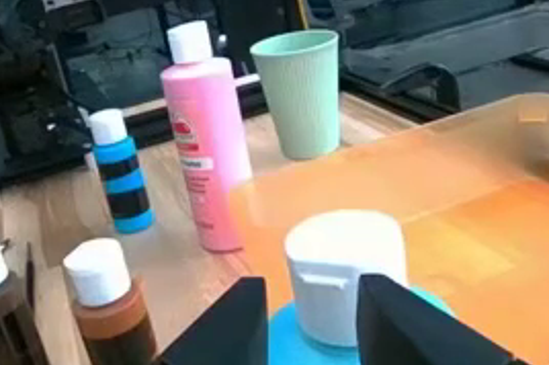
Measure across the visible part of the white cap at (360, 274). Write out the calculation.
Physical size ≈ 2.5 cm
Opposite edges: (294, 288), (405, 266)
Size in the image = √((405 − 294)² + (288 − 266)²) = 113 px
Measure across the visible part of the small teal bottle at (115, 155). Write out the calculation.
Physical size ≈ 10.1 cm
Opposite edges: (104, 112), (136, 231)
Size in the image = √((136 − 104)² + (231 − 112)²) = 123 px
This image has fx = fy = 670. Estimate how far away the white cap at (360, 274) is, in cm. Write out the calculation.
Distance = focal length × physical size / size in the image = 670 × 2.5 / 113 = 14.8 cm
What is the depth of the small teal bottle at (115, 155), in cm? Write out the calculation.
Distance = focal length × physical size / size in the image = 670 × 10.1 / 123 = 55.0 cm
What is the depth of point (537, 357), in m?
0.31
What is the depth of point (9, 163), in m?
0.70
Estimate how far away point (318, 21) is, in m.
3.35
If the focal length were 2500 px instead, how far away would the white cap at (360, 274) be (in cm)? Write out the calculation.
Distance = focal length × physical size / size in the image = 2500 × 2.5 / 113 = 55.3 cm
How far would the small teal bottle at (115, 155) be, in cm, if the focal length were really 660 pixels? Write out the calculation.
Distance = focal length × physical size / size in the image = 660 × 10.1 / 123 = 54.2 cm
